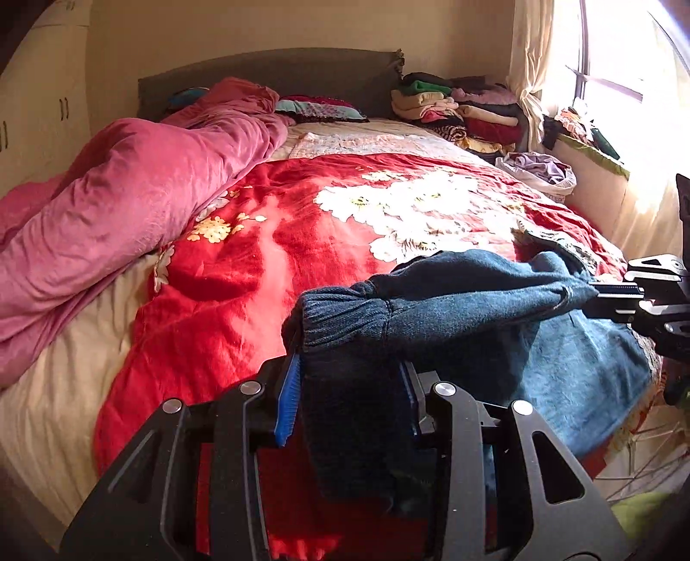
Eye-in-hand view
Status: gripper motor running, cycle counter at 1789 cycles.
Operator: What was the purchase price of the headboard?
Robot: The photo does not show what the headboard cost, so I cannot tell.
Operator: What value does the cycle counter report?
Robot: 1789 cycles
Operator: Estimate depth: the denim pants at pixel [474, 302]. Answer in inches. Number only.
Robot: 4.4
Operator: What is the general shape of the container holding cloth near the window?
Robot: Rounded, like a bowl
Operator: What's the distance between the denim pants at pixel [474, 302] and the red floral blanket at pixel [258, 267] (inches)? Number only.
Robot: 8.4
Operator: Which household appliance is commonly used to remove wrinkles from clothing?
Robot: An iron
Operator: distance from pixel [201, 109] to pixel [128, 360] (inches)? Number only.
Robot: 54.8
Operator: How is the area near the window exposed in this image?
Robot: It is very bright and overexposed.
